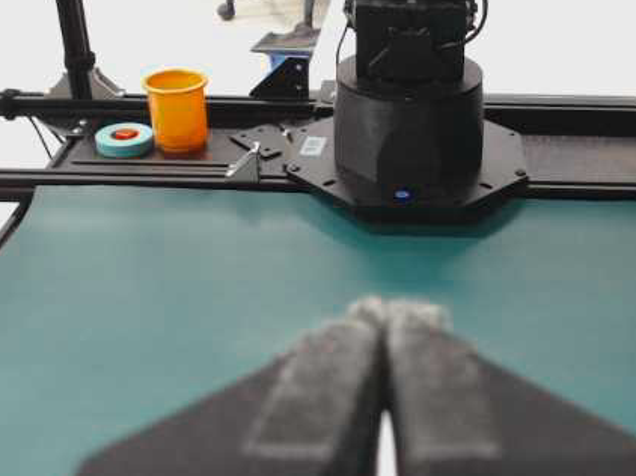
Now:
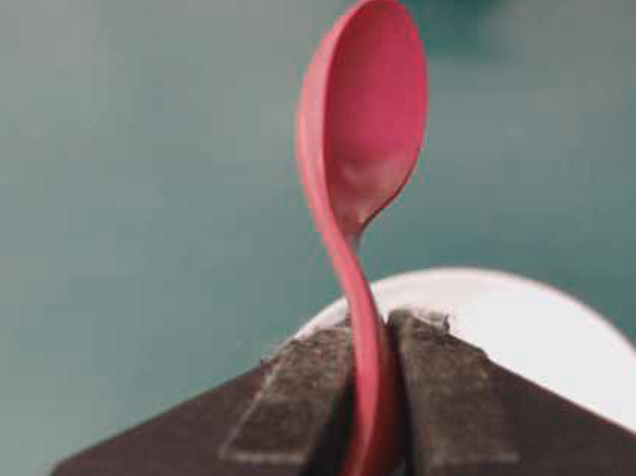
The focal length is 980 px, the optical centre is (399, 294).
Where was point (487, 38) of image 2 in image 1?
[451, 277]
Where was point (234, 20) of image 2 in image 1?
[246, 263]
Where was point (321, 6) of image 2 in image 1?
[318, 255]
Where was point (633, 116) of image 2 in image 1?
[570, 330]
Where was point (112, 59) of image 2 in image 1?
[145, 287]
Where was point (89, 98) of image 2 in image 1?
[125, 313]
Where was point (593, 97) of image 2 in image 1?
[537, 317]
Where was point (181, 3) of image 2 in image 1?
[204, 252]
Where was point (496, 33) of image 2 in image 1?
[458, 274]
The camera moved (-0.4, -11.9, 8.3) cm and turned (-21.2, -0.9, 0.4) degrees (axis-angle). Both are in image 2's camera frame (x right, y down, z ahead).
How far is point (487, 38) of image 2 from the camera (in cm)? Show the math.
Match in image 1: (451, 277)
Lens distortion: small
With the camera's turn undone = (451, 277) rotated by (21.2, 0.9, -0.4) degrees = (470, -106)
Disparity in y = -106 − 38 = -144 px
Pixels from centre = -106 − 294 = -400 px
Depth = (focal length × move down − pixels from centre × move ahead) ÷ disparity = (980 × (-11.9) − (-400) × 8.3) ÷ (-144) = (-11662 − (-3320)) ÷ (-144) = -8342 ÷ (-144) = 57.9 cm
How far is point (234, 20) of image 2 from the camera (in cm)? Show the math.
Match in image 1: (246, 263)
Lens distortion: small
With the camera's turn undone = (246, 263) rotated by (21.2, 0.9, -0.4) degrees = (248, -120)
Disparity in y = -120 − 20 = -140 px
Pixels from centre = -120 − 294 = -414 px
Depth = (focal length × move down − pixels from centre × move ahead) ÷ disparity = (980 × (-11.9) − (-414) × 8.3) ÷ (-140) = (-11662 − (-3436.2)) ÷ (-140) = -8225.8 ÷ (-140) = 58.8 cm
